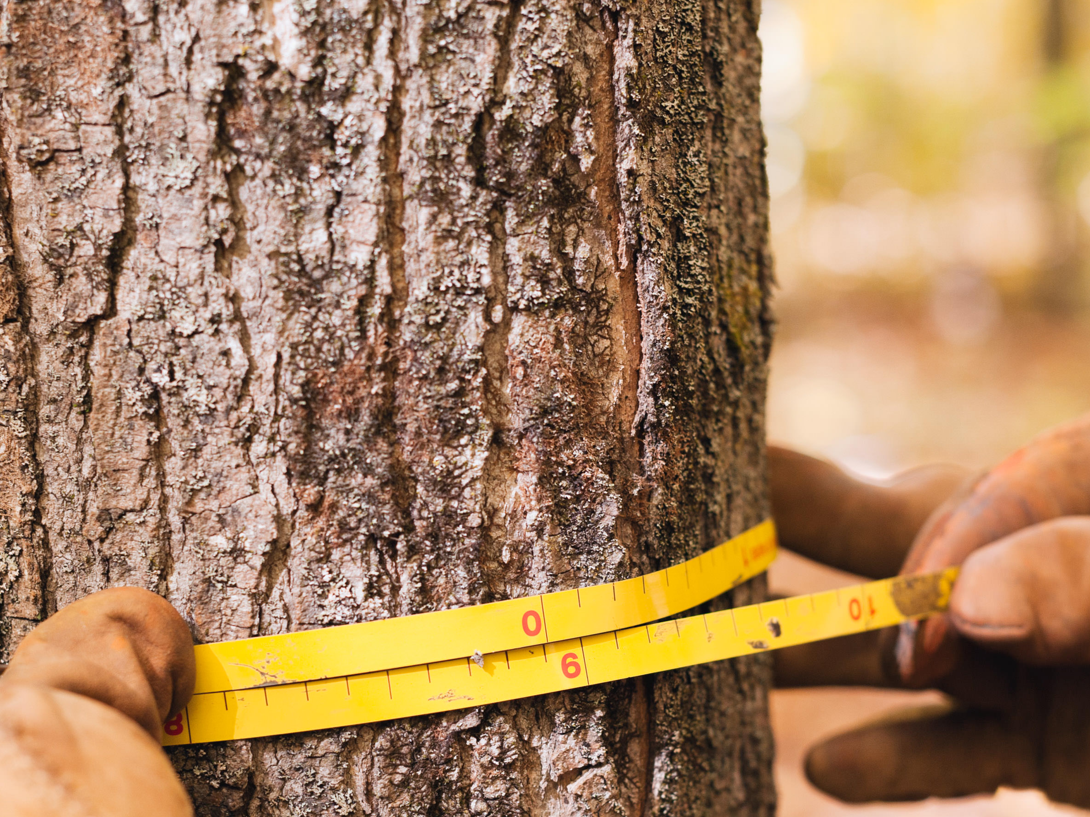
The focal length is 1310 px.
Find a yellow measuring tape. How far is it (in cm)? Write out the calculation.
Position in the image: (525, 646)
Opposite edges: (166, 723), (950, 574)
Apparent span = √((950 − 166)² + (723 − 574)²) = 798 px
Real span ≈ 20.5 cm
Distance from the camera = focal length × real span / apparent span = 1310 × 20.5 / 798 = 33.7 cm
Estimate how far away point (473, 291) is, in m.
0.324
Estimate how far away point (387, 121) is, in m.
0.313
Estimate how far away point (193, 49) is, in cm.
31.0
